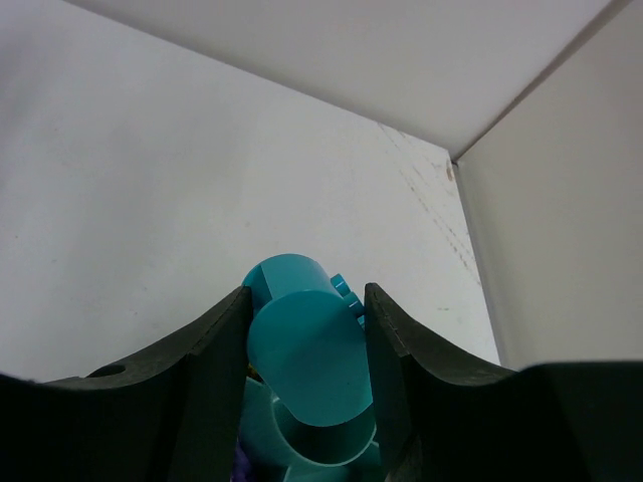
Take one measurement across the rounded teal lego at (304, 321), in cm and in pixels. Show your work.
Real span ≈ 6.3 cm
Edge pixels: (298, 255), (314, 425)
Span in the image = √((314 - 298)² + (425 - 255)²) = 171 px
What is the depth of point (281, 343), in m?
0.13
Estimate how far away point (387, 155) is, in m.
0.56
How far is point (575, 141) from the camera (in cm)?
45.8
